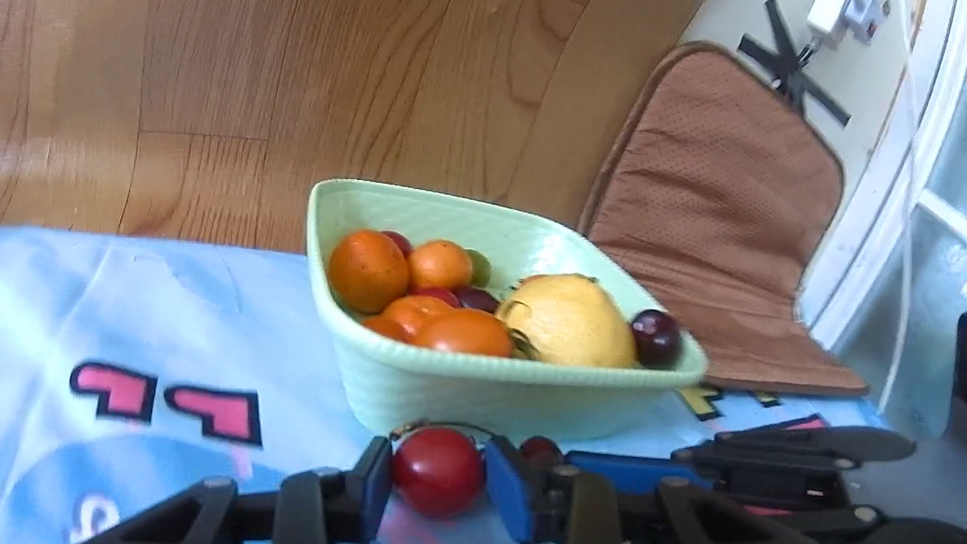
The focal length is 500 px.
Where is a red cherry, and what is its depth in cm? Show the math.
Location: (437, 469)
Endpoints: (438, 427), (438, 519)
Span in pixels = 519 − 427 = 92 px
Actual span ≈ 2.9 cm
Distance from the camera = focal length × actual span / span in pixels = 500 × 2.9 / 92 = 15.8 cm
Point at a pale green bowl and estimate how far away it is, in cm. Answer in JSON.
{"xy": [501, 388], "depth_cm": 15.8}
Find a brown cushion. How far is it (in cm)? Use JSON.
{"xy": [720, 222], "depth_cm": 40.2}
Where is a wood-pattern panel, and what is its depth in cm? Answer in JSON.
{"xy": [300, 42], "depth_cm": 24.2}
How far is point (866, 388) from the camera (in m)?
0.377
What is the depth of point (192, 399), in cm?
16.3
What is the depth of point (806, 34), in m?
0.306
